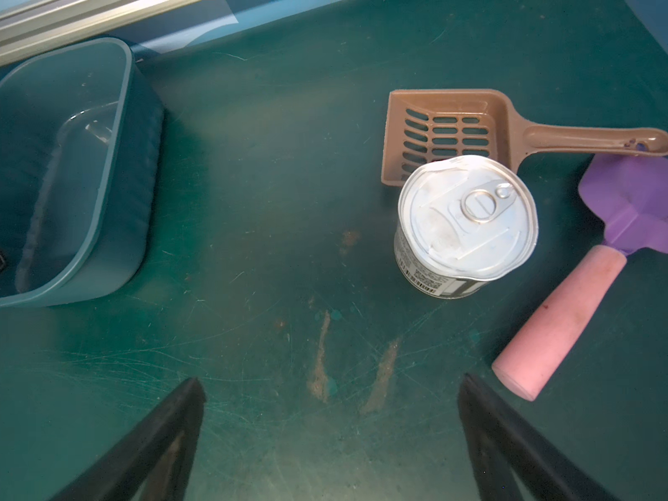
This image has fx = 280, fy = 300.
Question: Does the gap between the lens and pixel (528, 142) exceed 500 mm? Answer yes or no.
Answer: no

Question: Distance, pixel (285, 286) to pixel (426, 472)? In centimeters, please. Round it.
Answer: Roughly 15 cm in a straight line.

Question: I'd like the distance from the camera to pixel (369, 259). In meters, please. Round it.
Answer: I'd say 0.23 m.

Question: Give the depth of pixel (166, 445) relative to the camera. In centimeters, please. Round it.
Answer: 8 cm from the camera.

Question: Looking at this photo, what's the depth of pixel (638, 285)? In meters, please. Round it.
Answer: About 0.21 m.

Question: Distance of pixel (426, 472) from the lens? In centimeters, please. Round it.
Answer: That's 19 cm.

